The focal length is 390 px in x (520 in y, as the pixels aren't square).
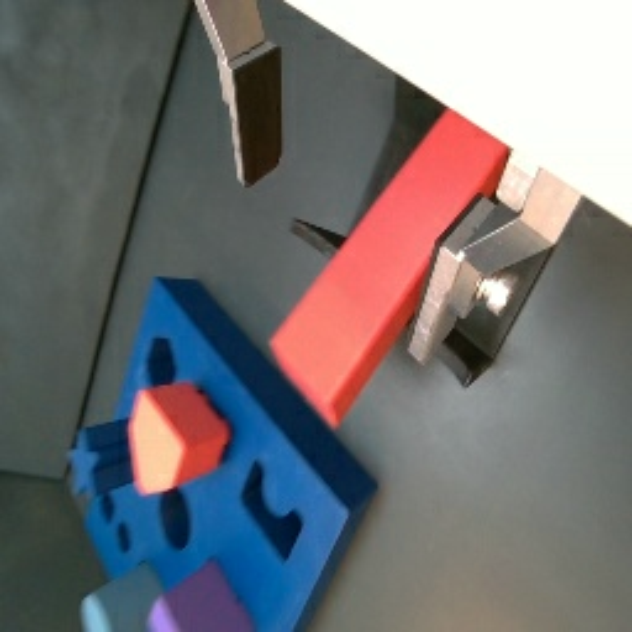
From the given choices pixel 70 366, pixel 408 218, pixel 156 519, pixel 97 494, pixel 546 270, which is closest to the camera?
pixel 408 218

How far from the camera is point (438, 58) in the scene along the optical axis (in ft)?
0.239

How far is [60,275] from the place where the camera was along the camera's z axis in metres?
0.440

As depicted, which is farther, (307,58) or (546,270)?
(307,58)

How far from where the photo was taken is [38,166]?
1.315 feet

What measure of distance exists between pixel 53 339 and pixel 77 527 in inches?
7.35

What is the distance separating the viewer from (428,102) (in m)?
0.241

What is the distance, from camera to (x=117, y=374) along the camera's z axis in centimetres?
46.3

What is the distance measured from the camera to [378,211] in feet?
0.687

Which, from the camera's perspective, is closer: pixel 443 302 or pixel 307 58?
pixel 443 302

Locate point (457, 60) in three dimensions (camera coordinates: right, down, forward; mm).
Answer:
(27, -35, 70)

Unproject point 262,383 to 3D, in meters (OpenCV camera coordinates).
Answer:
(-0.036, 0.039, 0.306)

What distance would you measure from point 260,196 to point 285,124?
0.050 meters

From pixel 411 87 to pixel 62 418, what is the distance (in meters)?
0.504

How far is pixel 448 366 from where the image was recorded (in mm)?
193

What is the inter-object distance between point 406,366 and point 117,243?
34.6 cm

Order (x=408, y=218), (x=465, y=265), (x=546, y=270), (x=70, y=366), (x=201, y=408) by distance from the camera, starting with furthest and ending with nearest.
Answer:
(x=70, y=366) → (x=201, y=408) → (x=546, y=270) → (x=408, y=218) → (x=465, y=265)

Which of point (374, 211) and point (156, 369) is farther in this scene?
point (156, 369)

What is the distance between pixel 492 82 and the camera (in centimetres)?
6.7

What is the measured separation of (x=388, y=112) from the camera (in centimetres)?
27.9

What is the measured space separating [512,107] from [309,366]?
0.425 feet

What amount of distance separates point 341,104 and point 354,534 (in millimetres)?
247

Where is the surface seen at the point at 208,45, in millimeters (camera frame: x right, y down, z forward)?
(-98, -201, 376)
